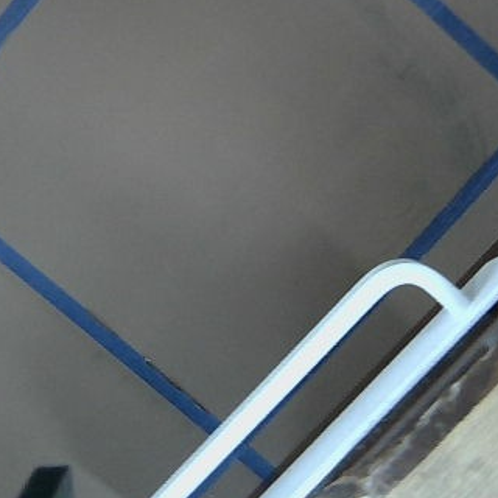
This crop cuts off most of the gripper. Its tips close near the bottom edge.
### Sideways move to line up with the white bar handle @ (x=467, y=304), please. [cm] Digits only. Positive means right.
7

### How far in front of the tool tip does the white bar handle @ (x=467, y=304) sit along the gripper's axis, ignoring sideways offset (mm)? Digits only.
84

